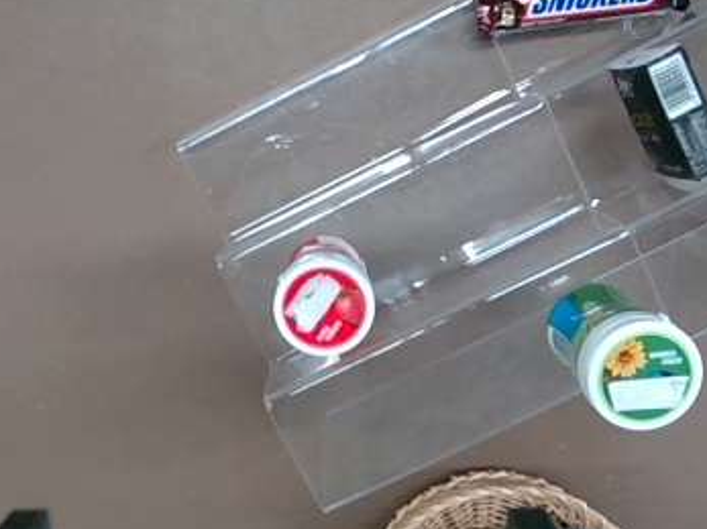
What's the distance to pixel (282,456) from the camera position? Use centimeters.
60.2 centimeters
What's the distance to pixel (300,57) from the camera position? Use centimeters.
54.1 centimeters
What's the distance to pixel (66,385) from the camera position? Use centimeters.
59.3 centimeters
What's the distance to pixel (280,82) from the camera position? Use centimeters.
54.3 centimeters
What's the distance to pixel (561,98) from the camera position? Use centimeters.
54.4 centimeters
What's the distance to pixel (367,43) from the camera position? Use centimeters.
53.7 centimeters
